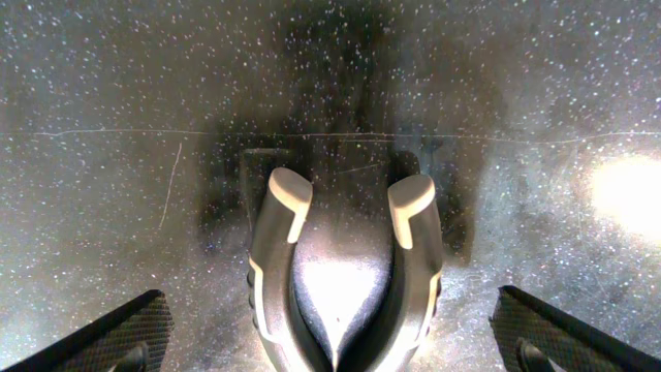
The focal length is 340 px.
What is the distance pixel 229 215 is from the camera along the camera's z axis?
10.3 centimetres

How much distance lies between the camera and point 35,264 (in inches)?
4.31

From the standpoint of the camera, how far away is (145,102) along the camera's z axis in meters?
0.089

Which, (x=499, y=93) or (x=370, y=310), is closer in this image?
(x=499, y=93)

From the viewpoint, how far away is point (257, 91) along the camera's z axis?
8.8 cm

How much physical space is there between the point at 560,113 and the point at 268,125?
8.0 cm

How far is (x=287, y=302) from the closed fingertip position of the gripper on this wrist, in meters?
0.011

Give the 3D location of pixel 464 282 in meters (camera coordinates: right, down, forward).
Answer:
(0.048, 0.032, 0.113)

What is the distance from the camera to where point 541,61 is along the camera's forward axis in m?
0.085

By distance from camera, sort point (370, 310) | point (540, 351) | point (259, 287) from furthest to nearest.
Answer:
point (370, 310) > point (259, 287) > point (540, 351)

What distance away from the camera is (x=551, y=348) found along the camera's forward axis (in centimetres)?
6.8

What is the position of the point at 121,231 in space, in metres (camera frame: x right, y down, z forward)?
(-0.064, 0.014, 0.105)

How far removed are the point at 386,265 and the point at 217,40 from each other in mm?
82

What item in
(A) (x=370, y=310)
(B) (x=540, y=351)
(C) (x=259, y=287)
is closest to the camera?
(B) (x=540, y=351)

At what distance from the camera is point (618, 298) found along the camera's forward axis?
11.5 centimetres

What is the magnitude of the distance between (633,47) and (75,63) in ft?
0.466

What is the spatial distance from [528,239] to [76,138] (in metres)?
0.138

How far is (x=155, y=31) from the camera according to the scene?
3.25 inches

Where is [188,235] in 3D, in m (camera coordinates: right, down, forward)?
(-0.042, 0.015, 0.105)

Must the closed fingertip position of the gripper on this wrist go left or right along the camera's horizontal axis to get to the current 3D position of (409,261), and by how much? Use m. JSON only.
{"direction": "right", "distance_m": 0.023}

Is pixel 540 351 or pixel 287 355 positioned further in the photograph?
pixel 287 355

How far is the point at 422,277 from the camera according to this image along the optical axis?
92 mm

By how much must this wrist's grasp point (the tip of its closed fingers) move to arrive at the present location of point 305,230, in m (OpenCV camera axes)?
(-0.006, -0.022, 0.008)

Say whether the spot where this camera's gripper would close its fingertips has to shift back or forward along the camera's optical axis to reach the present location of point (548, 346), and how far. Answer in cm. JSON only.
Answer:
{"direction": "back", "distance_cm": 2.7}

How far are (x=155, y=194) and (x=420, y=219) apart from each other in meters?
0.077

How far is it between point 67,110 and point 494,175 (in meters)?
0.121
